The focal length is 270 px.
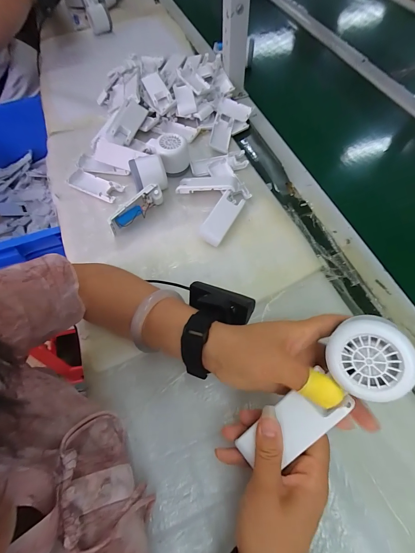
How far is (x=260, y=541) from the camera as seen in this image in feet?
0.632

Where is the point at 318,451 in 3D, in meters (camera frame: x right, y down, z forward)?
(0.091, 0.143, 0.221)

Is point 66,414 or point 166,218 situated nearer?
point 66,414

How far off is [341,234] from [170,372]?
13.31 inches

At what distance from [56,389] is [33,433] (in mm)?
44

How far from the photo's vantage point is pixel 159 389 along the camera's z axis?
0.331m

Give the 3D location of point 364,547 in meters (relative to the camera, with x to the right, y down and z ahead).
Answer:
(0.149, 0.258, 0.257)

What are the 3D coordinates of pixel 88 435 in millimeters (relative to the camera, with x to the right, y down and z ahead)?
(-119, 158, 268)

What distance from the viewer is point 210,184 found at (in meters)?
0.456

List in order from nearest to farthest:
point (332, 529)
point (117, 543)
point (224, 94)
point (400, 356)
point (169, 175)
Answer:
point (400, 356)
point (117, 543)
point (332, 529)
point (169, 175)
point (224, 94)

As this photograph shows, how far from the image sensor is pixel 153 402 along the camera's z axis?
0.325 metres

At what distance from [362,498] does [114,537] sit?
0.789ft

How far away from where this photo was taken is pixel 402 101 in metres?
0.614

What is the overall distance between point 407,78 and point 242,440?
99.0 centimetres

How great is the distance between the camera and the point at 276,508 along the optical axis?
0.198 m

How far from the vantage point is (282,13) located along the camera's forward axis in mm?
936

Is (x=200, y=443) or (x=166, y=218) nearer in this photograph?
(x=200, y=443)

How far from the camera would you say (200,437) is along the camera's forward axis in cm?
30.9

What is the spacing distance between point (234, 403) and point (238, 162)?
408 mm

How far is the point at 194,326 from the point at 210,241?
19.0 centimetres

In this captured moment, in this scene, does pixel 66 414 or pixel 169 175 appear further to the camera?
pixel 169 175

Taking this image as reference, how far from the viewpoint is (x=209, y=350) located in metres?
0.244

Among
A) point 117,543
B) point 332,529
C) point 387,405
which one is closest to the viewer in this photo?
point 117,543
